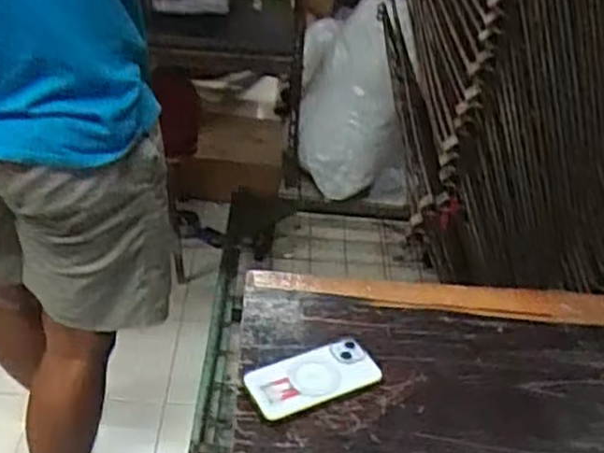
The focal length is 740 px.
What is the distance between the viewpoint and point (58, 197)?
104.0 centimetres

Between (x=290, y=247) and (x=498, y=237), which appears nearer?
(x=498, y=237)

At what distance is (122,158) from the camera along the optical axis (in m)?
1.051

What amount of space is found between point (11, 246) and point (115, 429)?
0.732m

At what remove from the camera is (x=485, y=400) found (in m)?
0.840

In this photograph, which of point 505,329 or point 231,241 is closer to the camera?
point 505,329

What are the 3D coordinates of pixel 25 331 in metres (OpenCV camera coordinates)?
(-0.500, 0.190, 1.350)

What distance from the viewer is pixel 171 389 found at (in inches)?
73.00

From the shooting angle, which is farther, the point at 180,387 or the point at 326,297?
the point at 180,387

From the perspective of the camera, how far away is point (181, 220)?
2403 millimetres

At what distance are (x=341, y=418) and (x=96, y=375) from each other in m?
0.649

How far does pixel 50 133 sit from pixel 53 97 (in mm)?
54

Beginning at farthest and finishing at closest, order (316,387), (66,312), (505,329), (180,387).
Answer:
(180,387)
(66,312)
(505,329)
(316,387)

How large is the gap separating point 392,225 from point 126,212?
1.423 meters

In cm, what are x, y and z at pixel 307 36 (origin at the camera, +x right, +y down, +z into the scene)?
(1.9, -69.2, 274.5)

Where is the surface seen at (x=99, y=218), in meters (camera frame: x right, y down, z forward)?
(-0.290, -0.012, 1.073)

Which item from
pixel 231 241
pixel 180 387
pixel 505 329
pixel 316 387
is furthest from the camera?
pixel 231 241

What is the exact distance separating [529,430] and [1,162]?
2.468ft

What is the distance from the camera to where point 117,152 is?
3.404 feet

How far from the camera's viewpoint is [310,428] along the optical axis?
0.780m

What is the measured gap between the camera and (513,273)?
1.231 metres

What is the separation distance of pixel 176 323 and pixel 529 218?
1082 mm

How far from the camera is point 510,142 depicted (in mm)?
1069
